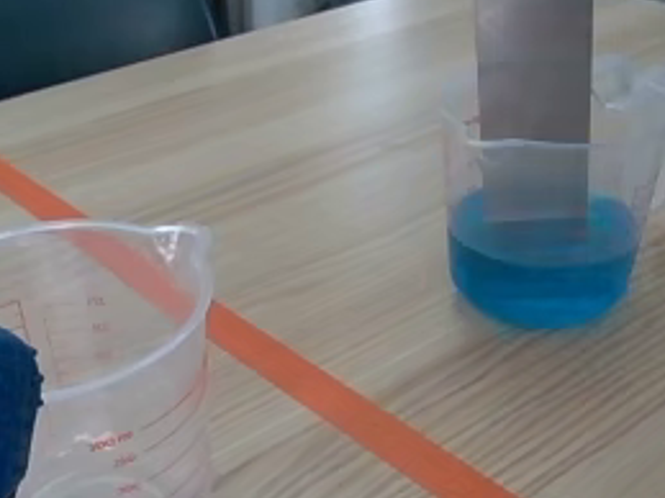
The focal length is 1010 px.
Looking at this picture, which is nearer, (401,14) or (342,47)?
(342,47)

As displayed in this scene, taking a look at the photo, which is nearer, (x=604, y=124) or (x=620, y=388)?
(x=620, y=388)

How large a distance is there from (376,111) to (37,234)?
357mm

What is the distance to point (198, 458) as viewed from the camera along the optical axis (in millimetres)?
298

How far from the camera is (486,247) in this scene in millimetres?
402

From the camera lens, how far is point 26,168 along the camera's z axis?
57.1 cm

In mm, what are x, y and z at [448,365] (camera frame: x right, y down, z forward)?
(45, 46, 393)

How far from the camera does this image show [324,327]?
1.379ft

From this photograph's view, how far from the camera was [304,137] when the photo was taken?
1.975 ft

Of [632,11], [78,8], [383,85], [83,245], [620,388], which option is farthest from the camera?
[632,11]

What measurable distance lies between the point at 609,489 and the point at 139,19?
0.551 meters

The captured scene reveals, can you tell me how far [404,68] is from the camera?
710 millimetres

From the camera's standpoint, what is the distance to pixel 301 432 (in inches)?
14.10

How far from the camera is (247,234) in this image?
19.54 inches

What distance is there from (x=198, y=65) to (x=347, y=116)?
0.146 metres

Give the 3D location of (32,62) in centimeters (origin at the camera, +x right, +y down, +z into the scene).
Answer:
(-20.9, -12.8, 73.0)

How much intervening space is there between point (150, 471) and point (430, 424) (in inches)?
4.79

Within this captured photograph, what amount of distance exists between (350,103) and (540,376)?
0.999 feet

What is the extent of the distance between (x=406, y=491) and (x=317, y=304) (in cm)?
12.5

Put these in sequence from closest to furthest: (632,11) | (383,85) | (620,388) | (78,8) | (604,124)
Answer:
(620,388) → (604,124) → (383,85) → (78,8) → (632,11)

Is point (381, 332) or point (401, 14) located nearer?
point (381, 332)

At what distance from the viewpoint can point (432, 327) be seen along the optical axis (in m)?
0.419

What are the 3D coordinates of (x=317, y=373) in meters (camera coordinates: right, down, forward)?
(-0.006, 0.049, 0.390)
